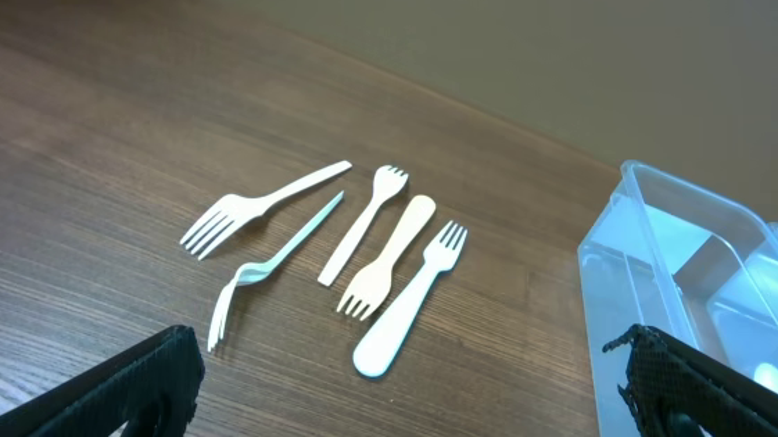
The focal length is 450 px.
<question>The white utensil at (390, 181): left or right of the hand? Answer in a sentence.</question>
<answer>The white utensil at (390, 181) lies to the gripper's left.</answer>
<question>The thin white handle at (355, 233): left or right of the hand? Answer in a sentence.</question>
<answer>The thin white handle at (355, 233) lies to the gripper's left.</answer>
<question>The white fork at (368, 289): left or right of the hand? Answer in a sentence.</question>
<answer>The white fork at (368, 289) lies to the gripper's left.</answer>
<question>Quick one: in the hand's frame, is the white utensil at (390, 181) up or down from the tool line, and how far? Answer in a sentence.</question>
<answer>The gripper's vertical error to the white utensil at (390, 181), expressed in its own frame, is 10.2 cm down.</answer>
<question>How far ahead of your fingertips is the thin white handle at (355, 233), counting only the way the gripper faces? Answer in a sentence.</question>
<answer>For the fingertips to be even with the thin white handle at (355, 233), the arm must advance 22.9 cm.</answer>
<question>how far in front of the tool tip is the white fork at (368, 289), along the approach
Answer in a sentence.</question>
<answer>Measured along the approach axis, the fingertips are short of the white fork at (368, 289) by 17.7 cm.</answer>
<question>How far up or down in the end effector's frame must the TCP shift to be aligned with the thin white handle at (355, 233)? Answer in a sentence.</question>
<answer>In gripper coordinates, the vertical correction needed to align with the thin white handle at (355, 233) is 11.4 cm down.</answer>
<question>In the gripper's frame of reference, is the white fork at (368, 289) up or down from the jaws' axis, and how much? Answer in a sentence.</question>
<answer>The up/down move of the end effector in its own frame that lines it up with the white fork at (368, 289) is 12.7 cm down.</answer>
